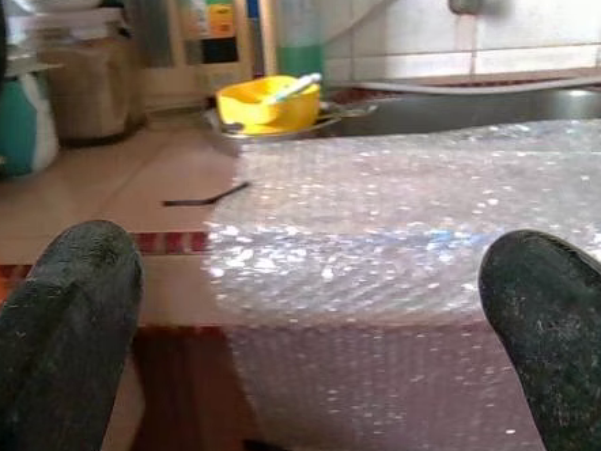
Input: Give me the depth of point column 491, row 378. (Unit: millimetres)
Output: approximately 387 mm
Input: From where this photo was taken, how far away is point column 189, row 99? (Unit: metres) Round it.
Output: approximately 0.67 m
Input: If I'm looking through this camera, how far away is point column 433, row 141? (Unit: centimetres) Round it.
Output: approximately 46 cm
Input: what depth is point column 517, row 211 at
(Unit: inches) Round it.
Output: approximately 14 in
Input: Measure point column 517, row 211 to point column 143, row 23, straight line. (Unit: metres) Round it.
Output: approximately 0.46 m
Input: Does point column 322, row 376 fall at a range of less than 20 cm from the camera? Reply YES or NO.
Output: NO
